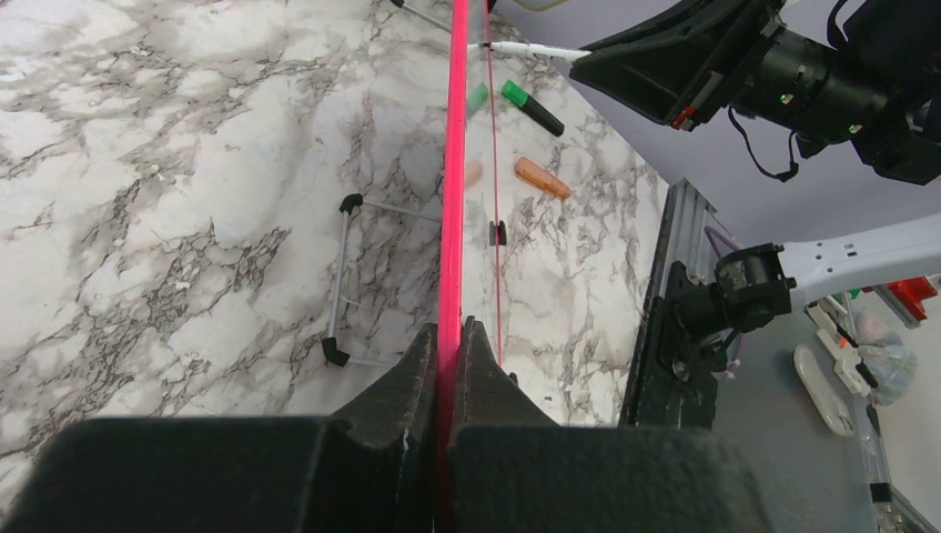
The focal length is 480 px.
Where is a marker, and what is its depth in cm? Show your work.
Pixel: (514, 93)
Endpoints: (503, 84), (562, 132)
Size in the image = √((562 - 503)² + (132 - 84)²) = 76 px
Physical size ≈ 10.6 cm
Depth = focal length · physical size / size in the image = 480 · 10.6 / 76 = 66.9 cm
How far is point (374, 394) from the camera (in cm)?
8.8
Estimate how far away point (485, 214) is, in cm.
52.2
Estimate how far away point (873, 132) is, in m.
0.339
